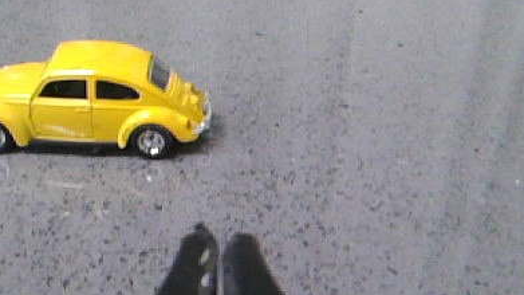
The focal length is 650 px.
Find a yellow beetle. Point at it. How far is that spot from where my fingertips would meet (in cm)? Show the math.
Where the fingertips would meet: at (221, 279), depth ≈ 11.7 cm
Yellow beetle: at (101, 91), depth ≈ 28.0 cm
Forward = object depth - fingertip depth = 28.0 - 11.7 = 16.3 cm
Right of the fingertips ≈ -5.1 cm
Down from the fingertips ≈ -3.6 cm
Straight-line distance = sqrt(forward^2 + right^2 + down^2) = sqrt(16.3^2 + (-5.1)^2 + (-3.6)^2) = 17.5 cm
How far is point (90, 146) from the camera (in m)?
0.290
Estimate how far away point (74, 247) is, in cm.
23.8
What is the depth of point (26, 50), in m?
0.392
